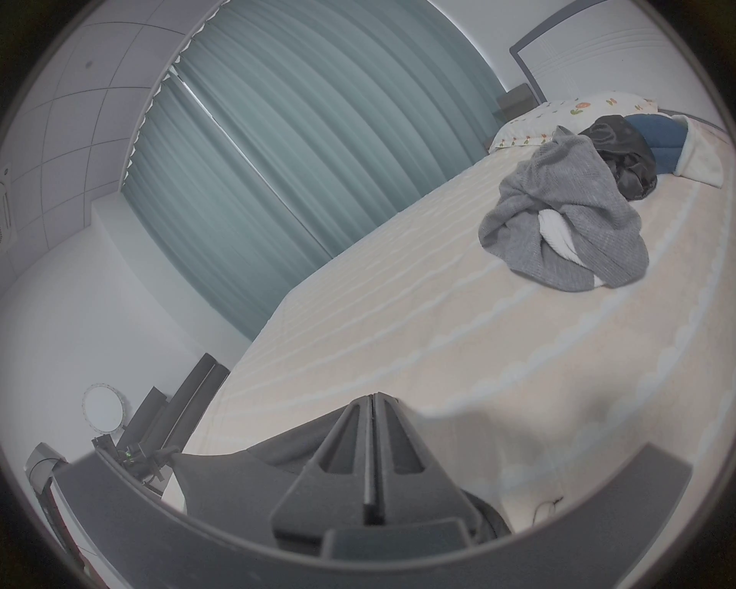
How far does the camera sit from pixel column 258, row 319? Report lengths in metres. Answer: 1.974 m
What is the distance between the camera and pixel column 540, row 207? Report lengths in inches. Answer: 7.5 in
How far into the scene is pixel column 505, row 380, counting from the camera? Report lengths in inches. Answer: 5.5 in
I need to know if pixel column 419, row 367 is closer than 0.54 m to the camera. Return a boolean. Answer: true
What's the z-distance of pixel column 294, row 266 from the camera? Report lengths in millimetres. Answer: 1572 mm
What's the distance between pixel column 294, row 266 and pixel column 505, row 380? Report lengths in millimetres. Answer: 1631 mm
